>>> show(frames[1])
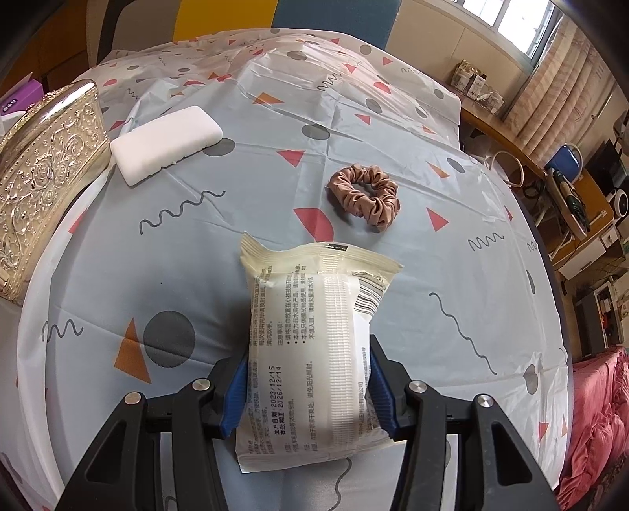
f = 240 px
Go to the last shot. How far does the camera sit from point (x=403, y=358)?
~13.0 centimeters

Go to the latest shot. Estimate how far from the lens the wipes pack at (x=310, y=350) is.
~8.9 centimeters

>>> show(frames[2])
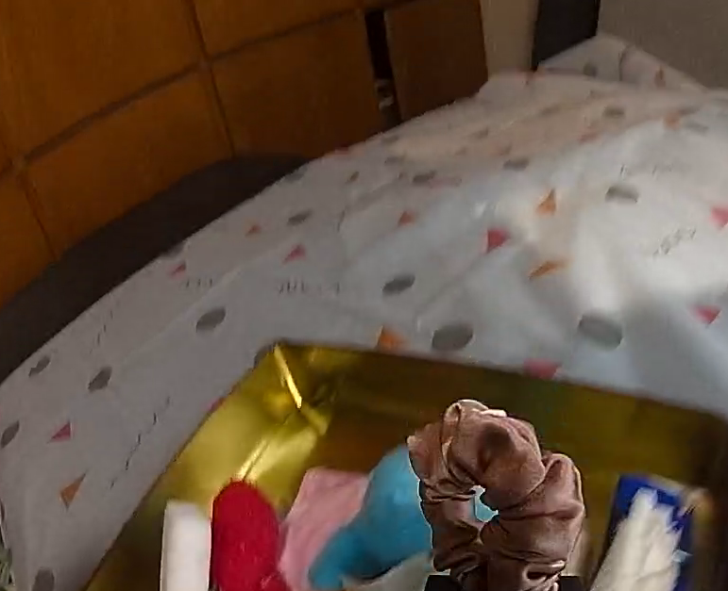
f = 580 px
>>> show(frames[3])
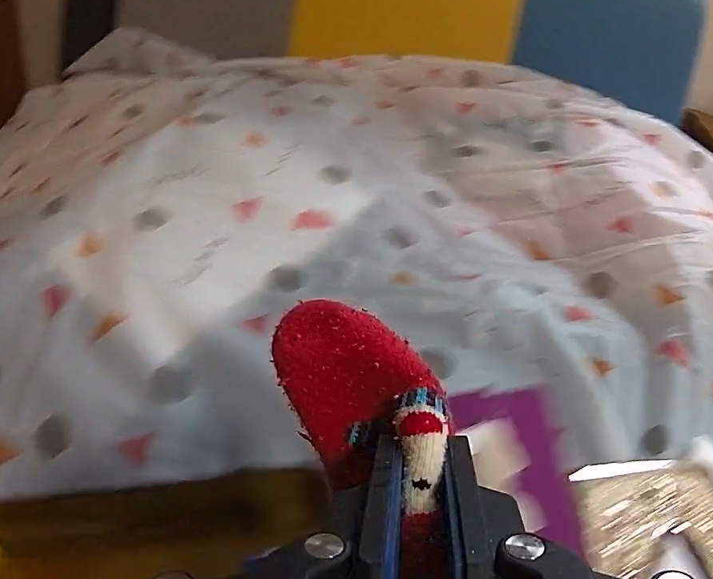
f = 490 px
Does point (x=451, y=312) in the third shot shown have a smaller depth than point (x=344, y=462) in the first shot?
No

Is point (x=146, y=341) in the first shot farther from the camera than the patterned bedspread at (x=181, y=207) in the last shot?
No

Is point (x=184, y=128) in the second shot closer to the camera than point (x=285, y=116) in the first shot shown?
No

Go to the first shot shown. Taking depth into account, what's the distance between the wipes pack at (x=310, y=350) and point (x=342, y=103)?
~31.2 centimeters

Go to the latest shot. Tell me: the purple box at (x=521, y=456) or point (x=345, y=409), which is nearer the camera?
Point (x=345, y=409)

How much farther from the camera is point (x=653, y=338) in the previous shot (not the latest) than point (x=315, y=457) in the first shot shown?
26.6 centimeters

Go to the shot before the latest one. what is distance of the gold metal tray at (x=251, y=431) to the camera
~35.3 centimeters

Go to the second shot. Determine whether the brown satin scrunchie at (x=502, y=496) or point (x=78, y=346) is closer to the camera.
The brown satin scrunchie at (x=502, y=496)

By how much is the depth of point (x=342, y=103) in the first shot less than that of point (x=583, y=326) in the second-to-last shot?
10.4 centimeters

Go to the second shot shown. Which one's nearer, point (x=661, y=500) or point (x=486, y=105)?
Point (x=661, y=500)

